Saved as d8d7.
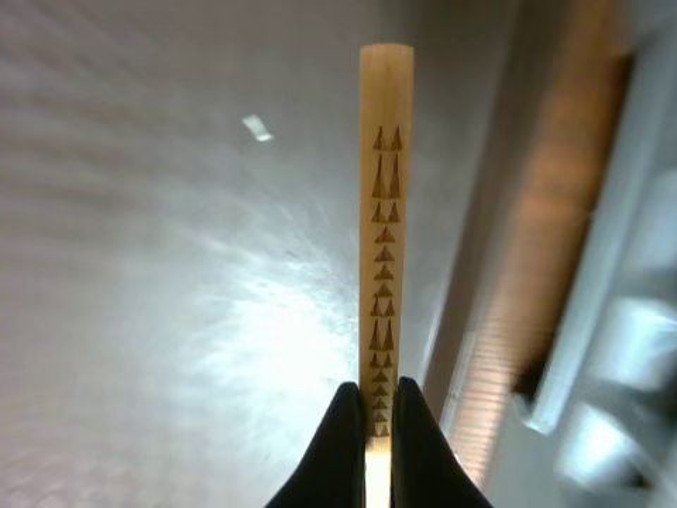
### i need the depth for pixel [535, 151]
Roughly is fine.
18 centimeters.

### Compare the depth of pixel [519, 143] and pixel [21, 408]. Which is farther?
Pixel [21, 408].

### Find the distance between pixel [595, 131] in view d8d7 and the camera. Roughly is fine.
17 centimeters.

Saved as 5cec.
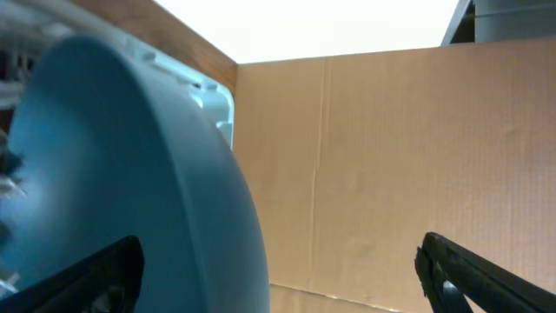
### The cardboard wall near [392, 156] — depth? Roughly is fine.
44 centimeters.

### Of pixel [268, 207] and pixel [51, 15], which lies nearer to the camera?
Pixel [51, 15].

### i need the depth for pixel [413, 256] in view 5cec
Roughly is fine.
42 centimeters.

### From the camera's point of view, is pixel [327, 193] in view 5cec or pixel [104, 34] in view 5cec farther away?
Pixel [327, 193] in view 5cec.

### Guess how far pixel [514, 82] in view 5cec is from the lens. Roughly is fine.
38 centimeters.

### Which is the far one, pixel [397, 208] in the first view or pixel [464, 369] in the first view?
Pixel [464, 369] in the first view.

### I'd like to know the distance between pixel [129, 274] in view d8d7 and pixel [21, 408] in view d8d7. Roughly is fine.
10 centimeters.

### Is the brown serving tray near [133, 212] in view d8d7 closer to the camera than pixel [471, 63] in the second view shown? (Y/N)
Y.

